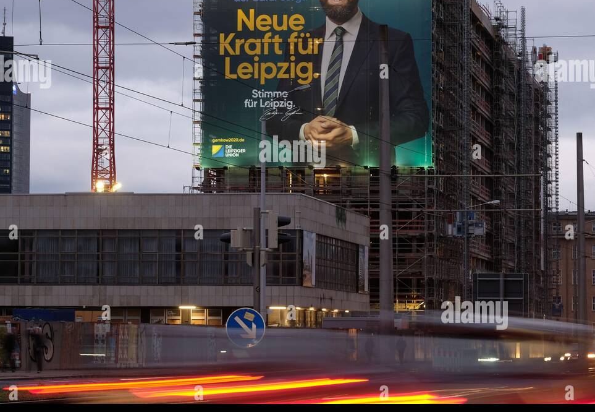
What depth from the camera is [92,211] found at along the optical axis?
5803 centimetres

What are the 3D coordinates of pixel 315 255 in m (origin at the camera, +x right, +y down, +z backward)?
(0.95, 2.63, -59.42)

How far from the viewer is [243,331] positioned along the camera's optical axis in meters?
25.5

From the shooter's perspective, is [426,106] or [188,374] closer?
[188,374]

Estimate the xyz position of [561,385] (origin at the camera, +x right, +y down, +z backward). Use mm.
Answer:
(7036, 4757, -30006)

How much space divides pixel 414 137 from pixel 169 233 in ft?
84.6

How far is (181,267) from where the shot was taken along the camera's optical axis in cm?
5781

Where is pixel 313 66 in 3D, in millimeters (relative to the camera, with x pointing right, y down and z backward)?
(1131, -9799, -78745)

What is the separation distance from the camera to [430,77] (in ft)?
256

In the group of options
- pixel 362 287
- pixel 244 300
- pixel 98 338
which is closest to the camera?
pixel 98 338

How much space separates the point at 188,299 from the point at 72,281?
6110 millimetres

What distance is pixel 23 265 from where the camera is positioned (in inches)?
2289

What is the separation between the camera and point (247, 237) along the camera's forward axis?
2993 centimetres

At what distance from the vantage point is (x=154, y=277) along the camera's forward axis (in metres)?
57.8

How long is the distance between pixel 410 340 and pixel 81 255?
1029 inches

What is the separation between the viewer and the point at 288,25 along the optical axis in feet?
260

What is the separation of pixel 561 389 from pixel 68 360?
2136 cm

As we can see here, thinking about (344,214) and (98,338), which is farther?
(344,214)

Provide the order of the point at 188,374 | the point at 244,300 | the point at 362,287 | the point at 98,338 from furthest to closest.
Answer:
the point at 362,287 → the point at 244,300 → the point at 98,338 → the point at 188,374

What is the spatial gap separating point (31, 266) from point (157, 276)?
260 inches

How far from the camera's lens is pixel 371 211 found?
7980 centimetres

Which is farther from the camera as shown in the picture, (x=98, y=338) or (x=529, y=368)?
(x=98, y=338)
